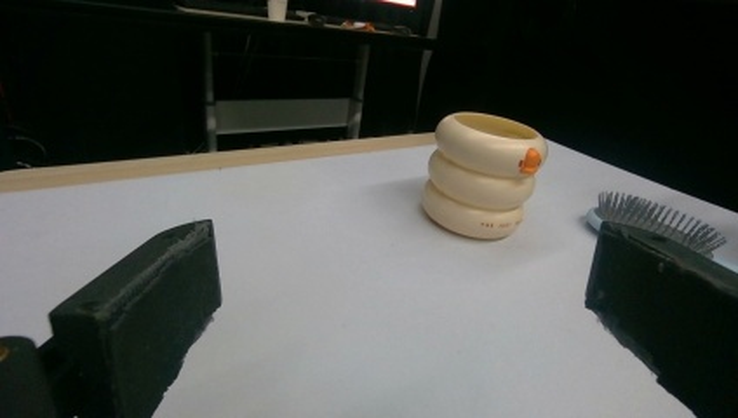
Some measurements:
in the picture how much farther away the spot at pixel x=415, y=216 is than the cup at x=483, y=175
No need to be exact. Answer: roughly 2 inches
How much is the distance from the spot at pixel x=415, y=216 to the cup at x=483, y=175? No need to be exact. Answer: roughly 3 inches
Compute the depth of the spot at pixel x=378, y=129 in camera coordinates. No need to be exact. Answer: roughly 93 inches
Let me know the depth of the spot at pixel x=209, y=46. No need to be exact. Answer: roughly 56 inches
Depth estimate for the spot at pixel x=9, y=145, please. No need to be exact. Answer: roughly 46 inches
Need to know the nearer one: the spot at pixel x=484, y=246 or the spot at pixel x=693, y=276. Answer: the spot at pixel x=693, y=276
